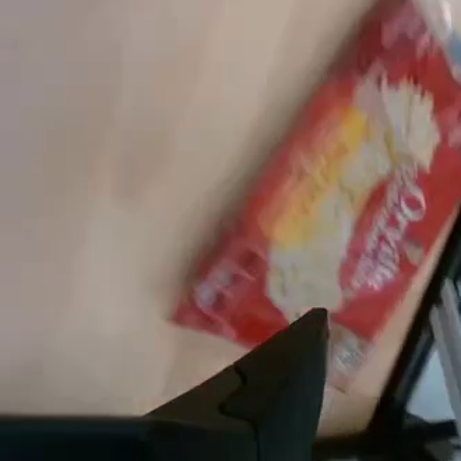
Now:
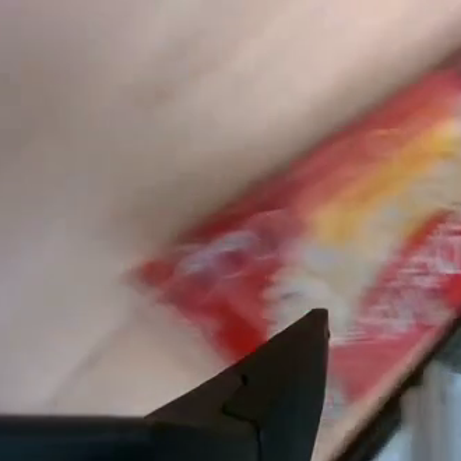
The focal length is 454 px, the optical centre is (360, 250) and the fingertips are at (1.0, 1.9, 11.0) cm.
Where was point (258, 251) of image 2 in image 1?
[244, 270]
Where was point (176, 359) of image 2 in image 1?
[225, 357]
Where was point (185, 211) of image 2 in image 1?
[183, 259]
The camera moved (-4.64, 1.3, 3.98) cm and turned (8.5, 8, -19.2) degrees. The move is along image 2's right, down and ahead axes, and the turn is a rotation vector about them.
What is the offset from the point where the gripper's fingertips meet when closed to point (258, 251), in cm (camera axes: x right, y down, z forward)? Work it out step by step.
Same point in image 1: (244, 270)
Lens distortion: small
With the camera's turn undone = (244, 270) rotated by (-8.5, -8, 19.2) degrees = (161, 287)
Shift in x = 161 - 258 = -97 px
Pixels from centre = 161 - 360 = -199 px
Depth = (focal length × move right - pixels from centre × move ahead) / shift = (454 × (-4.64) - (-199) × 3.98) / (-97) = (-2106.56 - (-792.02)) / (-97) = -1314.54 / (-97) = 13.6 cm
Right of the camera = (x - centre x) × depth / focal length = (258 - 360) × 13.6 / 454 = -3.1 cm
Down from the camera = (y - centre y) × depth / focal length = (251 - 250) × 13.6 / 454 = 0.0 cm
Offset = (right, down, depth) - fingertips = (-3.1, 0.0, 13.6) - (1.0, 1.9, 11.0) = (-4.1, -1.9, 2.6) cm
Between the fingers? no
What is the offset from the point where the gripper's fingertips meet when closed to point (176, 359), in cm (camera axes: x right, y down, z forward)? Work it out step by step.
Same point in image 1: (225, 357)
Lens distortion: small
With the camera's turn undone = (225, 357) rotated by (-8.5, -8, 19.2) degrees = (103, 371)
Shift in x = 103 - 176 = -73 px
Pixels from centre = 103 - 360 = -257 px
Depth = (focal length × move right - pixels from centre × move ahead) / shift = (454 × (-4.64) - (-257) × 3.98) / (-73) = (-2106.56 - (-1022.86)) / (-73) = -1083.7 / (-73) = 14.8 cm
Right of the camera = (x - centre x) × depth / focal length = (176 - 360) × 14.8 / 454 = -6.0 cm
Down from the camera = (y - centre y) × depth / focal length = (359 - 250) × 14.8 / 454 = 3.6 cm
Offset = (right, down, depth) - fingertips = (-6.0, 3.6, 14.8) - (1.0, 1.9, 11.0) = (-7.0, 1.7, 3.8) cm
Between the fingers? no
